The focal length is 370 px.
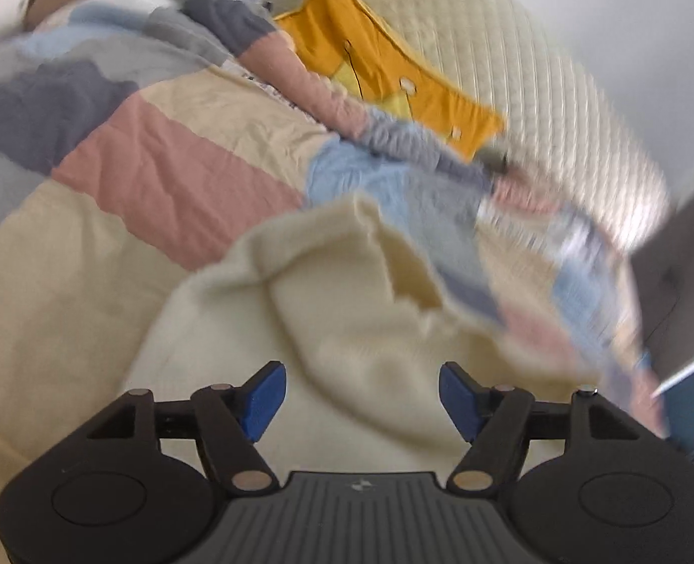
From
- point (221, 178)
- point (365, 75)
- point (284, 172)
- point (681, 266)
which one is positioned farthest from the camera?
point (681, 266)

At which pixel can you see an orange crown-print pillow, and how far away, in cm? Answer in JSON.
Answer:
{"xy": [395, 78], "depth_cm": 79.8}

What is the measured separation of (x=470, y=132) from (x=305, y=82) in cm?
50.3

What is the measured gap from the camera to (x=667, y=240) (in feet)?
3.978

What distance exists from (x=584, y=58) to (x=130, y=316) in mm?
1402

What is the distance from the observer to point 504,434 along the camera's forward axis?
7.2 cm

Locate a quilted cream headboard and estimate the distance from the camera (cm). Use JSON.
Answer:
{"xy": [540, 93], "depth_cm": 92.5}

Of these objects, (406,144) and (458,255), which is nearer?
(458,255)

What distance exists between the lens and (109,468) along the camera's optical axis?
55 millimetres

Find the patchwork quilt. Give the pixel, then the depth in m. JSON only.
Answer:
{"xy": [174, 168], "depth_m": 0.326}

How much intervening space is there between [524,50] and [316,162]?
82.3cm

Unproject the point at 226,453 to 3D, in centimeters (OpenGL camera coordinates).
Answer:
(-2.5, -3.4, -6.7)

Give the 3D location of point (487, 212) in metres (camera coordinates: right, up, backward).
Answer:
(0.281, 0.139, -0.707)

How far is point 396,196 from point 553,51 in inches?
31.87

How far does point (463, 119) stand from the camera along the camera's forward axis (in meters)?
0.869

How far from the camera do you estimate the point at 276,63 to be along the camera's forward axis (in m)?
0.523

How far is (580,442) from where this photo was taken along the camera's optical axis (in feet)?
0.207

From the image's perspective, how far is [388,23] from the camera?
0.853m

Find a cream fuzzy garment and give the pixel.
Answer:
(344, 319)

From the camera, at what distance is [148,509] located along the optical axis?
4.7cm

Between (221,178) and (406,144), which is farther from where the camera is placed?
(406,144)
